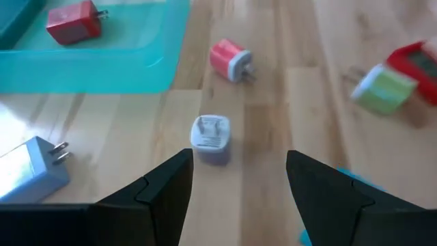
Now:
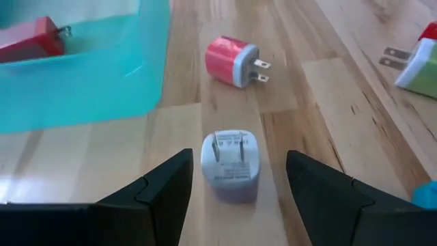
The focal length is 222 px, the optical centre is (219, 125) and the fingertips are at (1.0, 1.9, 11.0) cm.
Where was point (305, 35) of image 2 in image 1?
[297, 43]
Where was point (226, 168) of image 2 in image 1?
[205, 139]
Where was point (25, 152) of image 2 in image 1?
[72, 109]
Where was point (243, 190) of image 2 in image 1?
[215, 155]
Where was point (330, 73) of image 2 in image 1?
[305, 79]
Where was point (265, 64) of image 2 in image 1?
[250, 69]
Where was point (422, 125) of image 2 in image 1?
[359, 130]
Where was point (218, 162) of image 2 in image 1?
[201, 134]
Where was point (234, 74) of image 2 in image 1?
[229, 72]
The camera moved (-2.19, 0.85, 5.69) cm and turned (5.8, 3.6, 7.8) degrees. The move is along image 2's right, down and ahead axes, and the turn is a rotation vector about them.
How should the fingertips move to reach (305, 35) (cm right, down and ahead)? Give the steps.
Same point in image 1: (297, 43)
Lens distortion: small
Corrected for the turn = (297, 43) rotated by (-5.8, -3.6, -7.8) degrees = (270, 61)
Disparity in x = 270 - 305 = -35 px
Pixels from centre = 270 - 219 = 51 px
Depth = (focal length × move right - pixels from centre × move ahead) / disparity = (222 × (-2.19) - 51 × 5.69) / (-35) = (-486.18 - 290.19) / (-35) = -776.37 / (-35) = 22.2 cm
Right of the camera = (x - centre x) × depth / focal length = (305 - 219) × 22.2 / 222 = 8.6 cm
Down from the camera = (y - centre y) × depth / focal length = (35 - 125) × 22.2 / 222 = -9.0 cm
Offset = (right, down, depth) - fingertips = (8.6, -9.0, 22.2) - (1.0, 1.9, 11.0) = (7.6, -10.9, 11.2) cm
Between the fingers? no
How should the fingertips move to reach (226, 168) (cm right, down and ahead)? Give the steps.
Same point in image 1: (205, 139)
Lens distortion: small
Corrected for the turn = (205, 139) rotated by (-5.8, -3.6, -7.8) degrees = (194, 165)
Disparity in x = 194 - 226 = -32 px
Pixels from centre = 194 - 219 = -25 px
Depth = (focal length × move right - pixels from centre × move ahead) / disparity = (222 × (-2.19) - (-25) × 5.69) / (-32) = (-486.18 - (-142.25)) / (-32) = -343.93 / (-32) = 10.7 cm
Right of the camera = (x - centre x) × depth / focal length = (226 - 219) × 10.7 / 222 = 0.3 cm
Down from the camera = (y - centre y) × depth / focal length = (168 - 125) × 10.7 / 222 = 2.1 cm
Offset = (right, down, depth) - fingertips = (0.3, 2.1, 10.7) - (1.0, 1.9, 11.0) = (-0.7, 0.2, -0.3) cm
Between the fingers? yes
